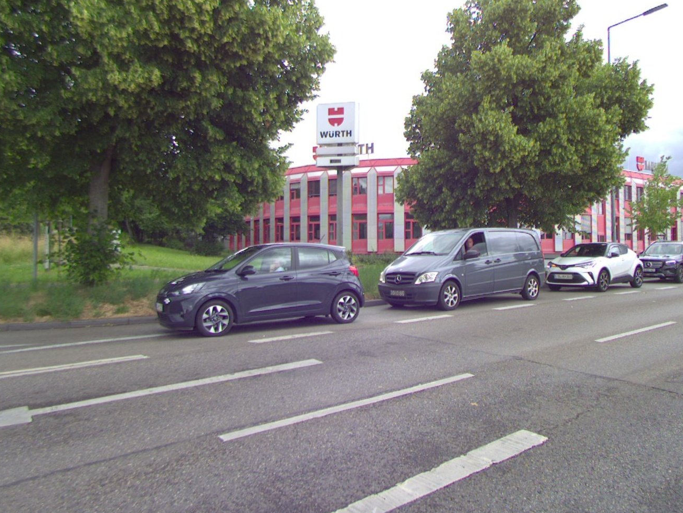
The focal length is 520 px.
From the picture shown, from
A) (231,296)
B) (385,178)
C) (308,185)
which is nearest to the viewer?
(231,296)

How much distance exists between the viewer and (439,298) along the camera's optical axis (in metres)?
11.3

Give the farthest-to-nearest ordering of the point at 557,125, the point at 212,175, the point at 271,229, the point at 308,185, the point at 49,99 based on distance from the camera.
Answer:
the point at 271,229
the point at 308,185
the point at 557,125
the point at 212,175
the point at 49,99

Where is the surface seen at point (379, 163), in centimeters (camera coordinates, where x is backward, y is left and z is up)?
(-4016, -298, 694)

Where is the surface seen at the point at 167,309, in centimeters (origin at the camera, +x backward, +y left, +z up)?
(-844, 275, -81)

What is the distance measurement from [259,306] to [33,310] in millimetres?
5053

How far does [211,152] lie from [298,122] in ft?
7.46

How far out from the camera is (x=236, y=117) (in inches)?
439

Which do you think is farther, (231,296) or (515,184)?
(515,184)

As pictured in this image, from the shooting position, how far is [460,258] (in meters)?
11.7

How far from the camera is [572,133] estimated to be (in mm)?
16596

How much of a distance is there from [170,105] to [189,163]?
2.25 meters

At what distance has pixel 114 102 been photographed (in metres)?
9.56

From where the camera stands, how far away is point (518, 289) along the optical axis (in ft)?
42.9

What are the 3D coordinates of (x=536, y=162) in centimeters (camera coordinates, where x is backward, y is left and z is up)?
(-1716, -658, 304)

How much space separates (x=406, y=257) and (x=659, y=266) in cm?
1286

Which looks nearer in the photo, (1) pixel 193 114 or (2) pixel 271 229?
(1) pixel 193 114

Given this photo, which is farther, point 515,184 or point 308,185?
point 308,185

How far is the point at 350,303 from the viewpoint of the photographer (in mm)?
9690

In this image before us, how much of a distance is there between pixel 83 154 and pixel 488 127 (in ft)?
36.9

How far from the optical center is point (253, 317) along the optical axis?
8.72 m

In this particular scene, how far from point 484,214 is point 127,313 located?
1312cm

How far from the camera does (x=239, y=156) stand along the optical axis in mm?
12076
